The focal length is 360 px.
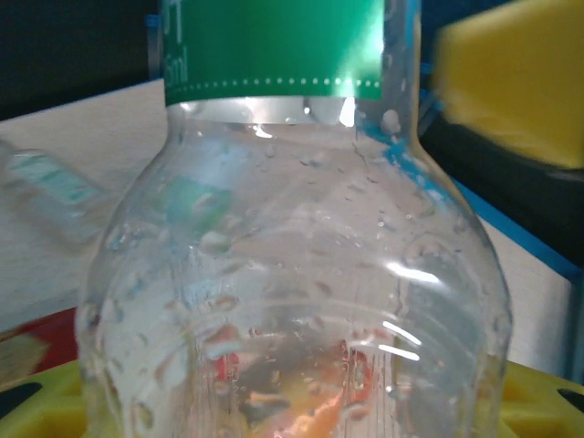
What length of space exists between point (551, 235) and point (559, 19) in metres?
0.64

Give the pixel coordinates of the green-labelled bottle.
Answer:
[292,275]

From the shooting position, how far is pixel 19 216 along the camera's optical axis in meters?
0.36

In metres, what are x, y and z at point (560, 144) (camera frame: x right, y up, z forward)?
(0.081, 0.022, 0.106)

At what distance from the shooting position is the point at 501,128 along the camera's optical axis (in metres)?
0.10

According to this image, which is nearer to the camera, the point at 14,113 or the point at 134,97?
the point at 14,113

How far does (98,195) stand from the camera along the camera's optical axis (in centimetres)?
34.0

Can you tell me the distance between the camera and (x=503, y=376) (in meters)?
0.07

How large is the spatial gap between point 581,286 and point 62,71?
2.736 feet

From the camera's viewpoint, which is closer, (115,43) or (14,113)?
(14,113)

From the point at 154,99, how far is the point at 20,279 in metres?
0.33

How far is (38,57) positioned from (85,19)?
75 mm

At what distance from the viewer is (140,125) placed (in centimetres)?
49.8

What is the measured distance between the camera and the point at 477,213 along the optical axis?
613mm

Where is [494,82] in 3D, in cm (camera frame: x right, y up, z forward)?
(5.3, 3.6, 9.3)

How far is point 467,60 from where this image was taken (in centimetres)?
9.0

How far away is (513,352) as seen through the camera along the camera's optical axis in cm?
43.6

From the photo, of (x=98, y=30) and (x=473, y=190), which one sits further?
(x=473, y=190)
